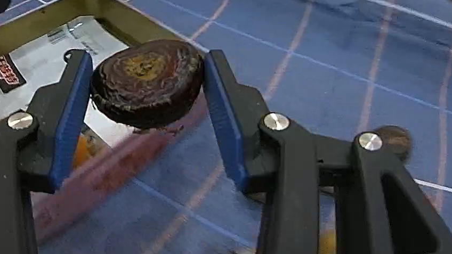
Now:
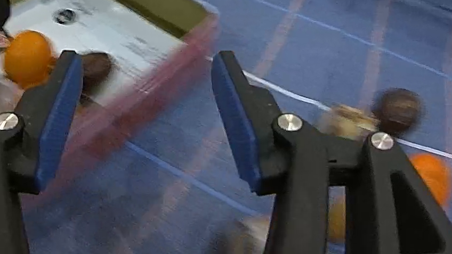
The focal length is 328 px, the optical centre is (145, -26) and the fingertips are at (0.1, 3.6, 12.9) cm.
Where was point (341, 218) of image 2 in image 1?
[332, 243]
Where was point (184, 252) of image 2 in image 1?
out of view
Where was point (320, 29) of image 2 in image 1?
[316, 67]
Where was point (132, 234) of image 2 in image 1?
out of view
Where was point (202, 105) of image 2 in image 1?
[203, 144]
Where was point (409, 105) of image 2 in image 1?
[401, 142]
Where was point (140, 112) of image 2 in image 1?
[144, 152]
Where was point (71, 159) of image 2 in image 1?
[81, 193]
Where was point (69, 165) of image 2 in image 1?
[79, 198]
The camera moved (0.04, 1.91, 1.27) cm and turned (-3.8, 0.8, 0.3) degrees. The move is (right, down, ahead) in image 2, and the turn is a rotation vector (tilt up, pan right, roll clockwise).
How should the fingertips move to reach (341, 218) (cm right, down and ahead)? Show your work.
In image 1: (332, 243)
Lens distortion: too large to triangulate
Estimated depth ≈ 11.4 cm
Right of the camera ≈ 10.5 cm
Down from the camera ≈ 13.1 cm
From the fingertips = (right, down, depth) − fingertips = (10.5, 13.1, 11.4) − (0.1, 3.6, 12.9) = (10.4, 9.5, -1.5) cm
Between the fingers? no
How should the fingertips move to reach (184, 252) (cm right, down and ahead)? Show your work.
In image 1: out of view, so can't triangulate
Estimated depth ≈ 11.7 cm
Right of the camera ≈ 1.9 cm
Down from the camera ≈ 13.7 cm
From the fingertips = (right, down, depth) − fingertips = (1.9, 13.7, 11.7) − (0.1, 3.6, 12.9) = (1.8, 10.1, -1.2) cm
Between the fingers? no
